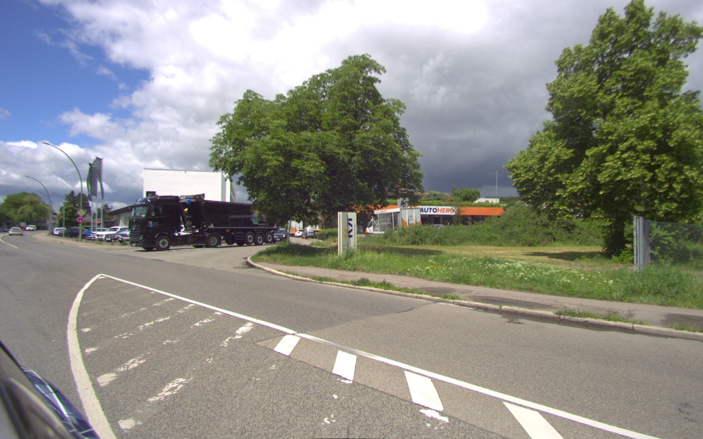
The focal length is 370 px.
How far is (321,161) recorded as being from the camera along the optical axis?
51.9ft

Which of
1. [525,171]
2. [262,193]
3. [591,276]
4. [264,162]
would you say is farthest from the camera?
[525,171]

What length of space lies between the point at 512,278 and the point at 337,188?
348 inches

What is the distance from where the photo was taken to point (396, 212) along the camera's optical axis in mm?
34547

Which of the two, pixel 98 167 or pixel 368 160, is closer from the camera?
pixel 368 160

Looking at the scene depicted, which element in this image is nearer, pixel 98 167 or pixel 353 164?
pixel 353 164

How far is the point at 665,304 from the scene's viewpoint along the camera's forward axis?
7215 mm

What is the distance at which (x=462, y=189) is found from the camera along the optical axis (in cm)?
6224

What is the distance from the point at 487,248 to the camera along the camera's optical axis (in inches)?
1151

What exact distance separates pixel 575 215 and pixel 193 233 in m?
24.6

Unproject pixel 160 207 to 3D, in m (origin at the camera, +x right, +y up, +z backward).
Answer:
(-12.68, 0.69, -24.92)

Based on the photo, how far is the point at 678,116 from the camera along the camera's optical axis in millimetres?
14337

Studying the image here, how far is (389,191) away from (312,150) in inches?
344

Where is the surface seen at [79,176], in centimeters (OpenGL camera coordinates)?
(-2889, 435, -3957)

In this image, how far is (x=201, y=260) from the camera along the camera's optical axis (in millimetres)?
18553

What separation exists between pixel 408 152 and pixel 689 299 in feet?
45.3

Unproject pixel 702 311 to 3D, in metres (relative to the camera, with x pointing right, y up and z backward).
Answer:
(6.49, -1.66, -6.65)

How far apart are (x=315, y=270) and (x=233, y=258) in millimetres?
8278

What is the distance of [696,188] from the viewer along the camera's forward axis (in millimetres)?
14204

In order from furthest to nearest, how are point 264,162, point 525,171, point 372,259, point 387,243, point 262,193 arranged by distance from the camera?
point 387,243
point 525,171
point 262,193
point 264,162
point 372,259

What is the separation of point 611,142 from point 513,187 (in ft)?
17.6

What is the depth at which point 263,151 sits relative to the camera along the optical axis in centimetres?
1659

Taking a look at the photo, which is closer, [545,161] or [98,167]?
[545,161]
